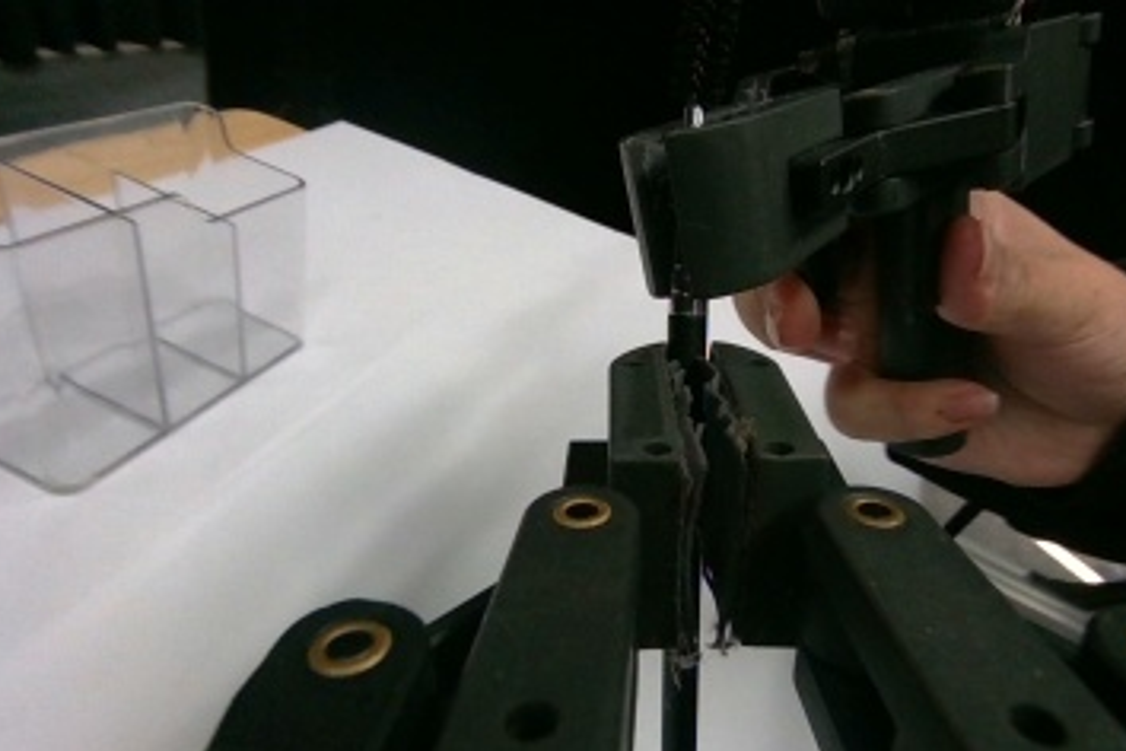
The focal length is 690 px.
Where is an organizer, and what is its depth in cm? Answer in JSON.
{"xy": [128, 227], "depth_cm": 22.6}
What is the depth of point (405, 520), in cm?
28.1
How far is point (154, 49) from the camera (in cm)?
215.6
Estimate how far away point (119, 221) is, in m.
0.221
